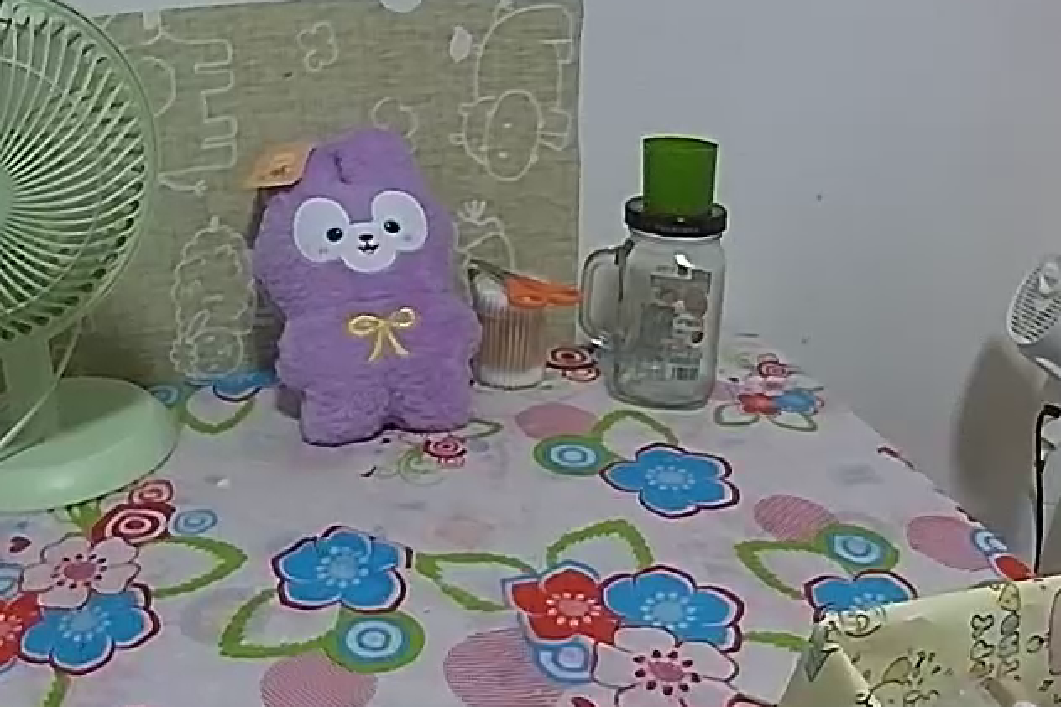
If you read the image row by row starting at the top edge, which of the green lid at [680, 180] or the purple plush toy at [375, 296] comes up first?
Options: the green lid | the purple plush toy
the green lid
Which object has less sideways clearance from the picture's left border, the green lid at [680, 180] or the purple plush toy at [375, 296]?
Options: the green lid | the purple plush toy
the purple plush toy
Someone meant to say 'the left one' of the purple plush toy at [375, 296] and the green lid at [680, 180], as the camera sees them, but said 'the right one' by mistake. Which did they intend, the green lid at [680, 180] or the purple plush toy at [375, 296]?
Options: the purple plush toy | the green lid
the purple plush toy
